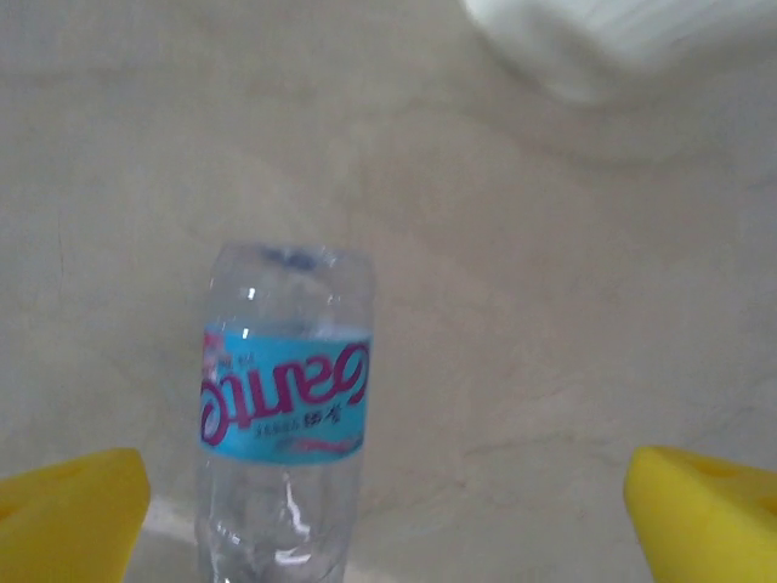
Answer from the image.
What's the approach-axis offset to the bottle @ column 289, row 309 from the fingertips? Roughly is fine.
About 91 mm.
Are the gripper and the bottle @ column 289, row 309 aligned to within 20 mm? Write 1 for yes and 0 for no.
0
